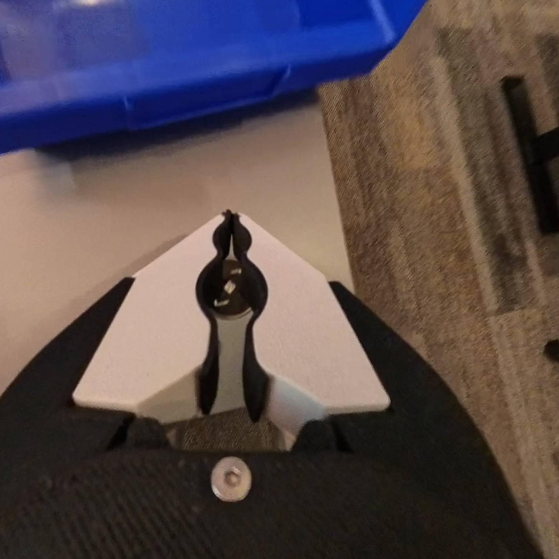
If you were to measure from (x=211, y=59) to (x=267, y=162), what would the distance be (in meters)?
0.08

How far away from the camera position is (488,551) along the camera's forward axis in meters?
0.05

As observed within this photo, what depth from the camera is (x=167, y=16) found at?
0.608ft

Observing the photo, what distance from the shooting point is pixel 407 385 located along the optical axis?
74 millimetres

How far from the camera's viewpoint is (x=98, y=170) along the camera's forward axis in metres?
0.17

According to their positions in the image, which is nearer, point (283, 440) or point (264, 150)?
point (264, 150)

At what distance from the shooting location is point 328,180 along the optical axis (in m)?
0.22

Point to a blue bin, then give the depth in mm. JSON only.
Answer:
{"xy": [136, 104], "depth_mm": 131}

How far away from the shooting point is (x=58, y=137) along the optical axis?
13.3 cm

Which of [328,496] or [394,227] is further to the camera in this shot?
[394,227]

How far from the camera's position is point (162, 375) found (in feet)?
0.23

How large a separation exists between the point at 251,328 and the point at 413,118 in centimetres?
125.6

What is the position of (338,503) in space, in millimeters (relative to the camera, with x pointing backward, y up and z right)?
(-52, -31, 8)

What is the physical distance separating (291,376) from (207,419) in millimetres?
811

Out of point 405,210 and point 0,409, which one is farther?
point 405,210

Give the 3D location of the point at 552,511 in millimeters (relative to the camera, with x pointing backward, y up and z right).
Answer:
(-1211, -682, 796)

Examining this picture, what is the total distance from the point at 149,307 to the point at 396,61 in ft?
4.38

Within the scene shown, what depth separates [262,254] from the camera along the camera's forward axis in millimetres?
105
